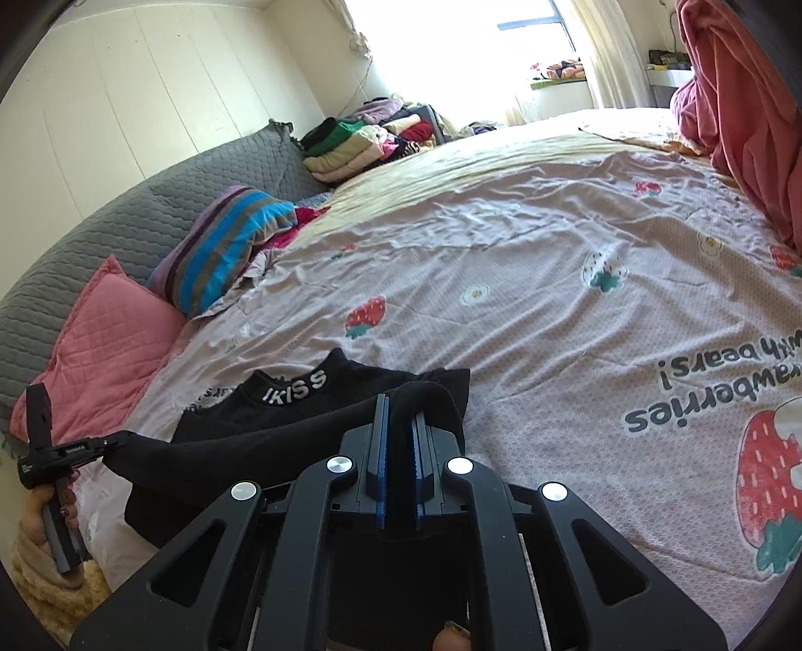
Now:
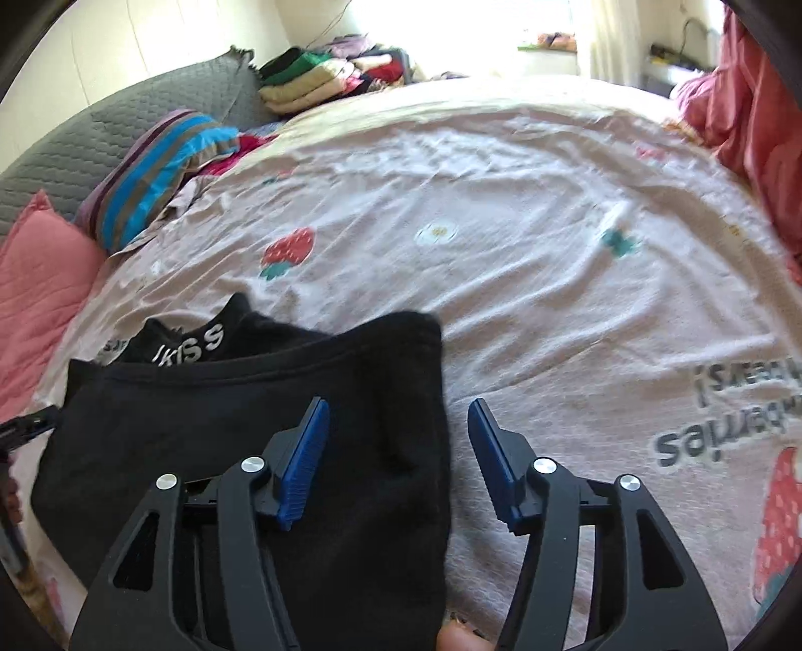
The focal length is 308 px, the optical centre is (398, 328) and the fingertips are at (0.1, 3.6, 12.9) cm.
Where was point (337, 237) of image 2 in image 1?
[403, 304]
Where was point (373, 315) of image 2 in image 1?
[434, 358]
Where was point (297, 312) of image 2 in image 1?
[381, 359]
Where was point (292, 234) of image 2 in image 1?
[367, 302]
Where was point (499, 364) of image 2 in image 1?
[516, 379]
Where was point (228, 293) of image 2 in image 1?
[322, 349]
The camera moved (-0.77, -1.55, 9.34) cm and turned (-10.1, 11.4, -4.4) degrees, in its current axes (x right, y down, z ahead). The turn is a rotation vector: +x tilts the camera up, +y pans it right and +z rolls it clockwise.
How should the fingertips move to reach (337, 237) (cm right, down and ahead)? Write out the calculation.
Match in image 1: (403, 304)
Lens distortion: small
Corrected for the turn = (403, 304) rotated by (10.1, -11.4, 4.4) degrees = (344, 245)
Shift in y = 245 - 237 = 8 px, too small to triangulate
Depth ≈ 27.0 cm
Right of the camera ≈ -5.6 cm
Down from the camera ≈ -8.4 cm
Offset = (right, down, depth) - fingertips = (-5.6, -8.4, 27.0) - (0.1, 3.6, 12.9) = (-5.7, -12.0, 14.1) cm
Would closing now pinch that exact spot? no
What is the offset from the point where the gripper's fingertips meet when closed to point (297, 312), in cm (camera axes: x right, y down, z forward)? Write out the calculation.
Match in image 1: (381, 359)
Lens distortion: too large to triangulate
Depth ≈ 21.6 cm
Right of the camera ≈ -7.4 cm
Down from the camera ≈ -1.2 cm
Offset = (right, down, depth) - fingertips = (-7.4, -1.2, 21.6) - (0.1, 3.6, 12.9) = (-7.5, -4.8, 8.7) cm
Would closing now pinch that exact spot? no
